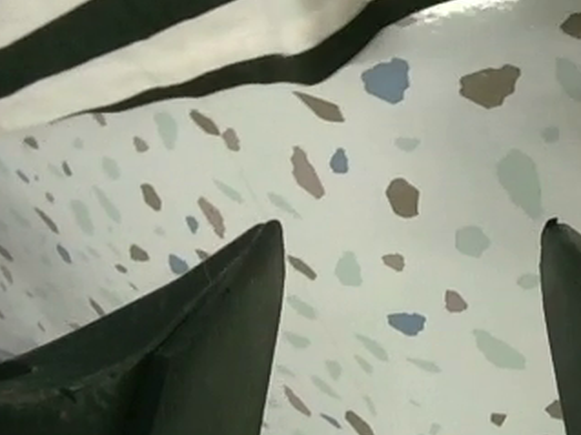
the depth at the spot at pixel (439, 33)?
172mm
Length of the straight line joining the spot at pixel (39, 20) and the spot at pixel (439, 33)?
185mm
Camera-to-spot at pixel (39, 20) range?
295mm
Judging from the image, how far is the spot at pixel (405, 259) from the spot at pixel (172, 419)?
161mm
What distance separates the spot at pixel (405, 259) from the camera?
239mm
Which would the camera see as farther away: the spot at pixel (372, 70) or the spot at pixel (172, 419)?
The spot at pixel (372, 70)
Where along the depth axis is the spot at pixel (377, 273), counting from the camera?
255mm
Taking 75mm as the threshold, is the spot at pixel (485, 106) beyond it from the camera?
Yes
